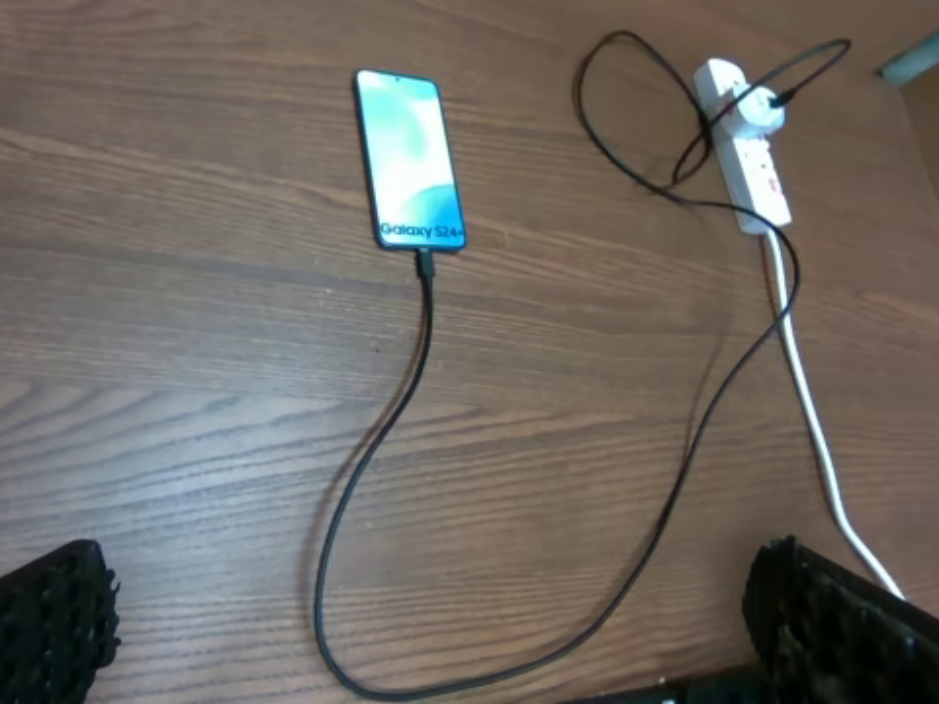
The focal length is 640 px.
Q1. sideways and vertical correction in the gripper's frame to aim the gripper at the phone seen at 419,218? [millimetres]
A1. You'd move 1 mm right and 50 mm down.

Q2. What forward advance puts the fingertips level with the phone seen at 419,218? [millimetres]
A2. Around 416 mm forward.

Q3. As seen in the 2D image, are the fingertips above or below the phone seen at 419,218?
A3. The fingertips appear below the phone seen at 419,218 in the 2D image.

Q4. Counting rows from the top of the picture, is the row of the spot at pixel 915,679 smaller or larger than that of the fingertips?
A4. The row number is larger for the spot at pixel 915,679.

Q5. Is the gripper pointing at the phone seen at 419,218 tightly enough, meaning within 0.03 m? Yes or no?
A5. No.

